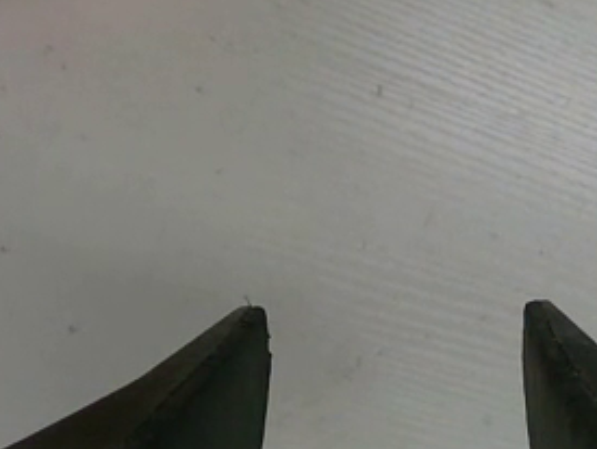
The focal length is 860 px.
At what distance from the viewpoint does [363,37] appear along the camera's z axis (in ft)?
0.962

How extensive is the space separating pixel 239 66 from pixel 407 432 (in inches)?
5.49

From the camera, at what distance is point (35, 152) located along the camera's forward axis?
301 mm

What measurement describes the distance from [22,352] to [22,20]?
11.1 cm

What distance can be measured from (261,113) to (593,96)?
0.116m

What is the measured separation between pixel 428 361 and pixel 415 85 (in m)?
0.096

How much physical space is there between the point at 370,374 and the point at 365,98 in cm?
9.6

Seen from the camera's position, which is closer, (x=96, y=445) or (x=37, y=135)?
(x=96, y=445)

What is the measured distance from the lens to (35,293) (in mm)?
304

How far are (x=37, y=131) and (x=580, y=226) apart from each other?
0.617ft

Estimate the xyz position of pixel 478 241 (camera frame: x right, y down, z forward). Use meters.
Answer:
(0.063, 0.006, 0.295)

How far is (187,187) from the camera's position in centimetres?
29.9

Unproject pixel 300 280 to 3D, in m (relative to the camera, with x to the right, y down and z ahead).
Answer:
(0.002, 0.019, 0.299)

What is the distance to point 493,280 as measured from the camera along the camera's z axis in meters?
0.296

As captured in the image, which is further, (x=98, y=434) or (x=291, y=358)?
(x=291, y=358)

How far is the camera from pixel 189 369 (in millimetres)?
115

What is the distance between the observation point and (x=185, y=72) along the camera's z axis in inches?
11.69

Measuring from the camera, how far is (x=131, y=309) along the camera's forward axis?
30.3 centimetres

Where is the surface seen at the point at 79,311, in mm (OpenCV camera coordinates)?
(-73, 29, 304)

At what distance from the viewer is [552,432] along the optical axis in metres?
0.107
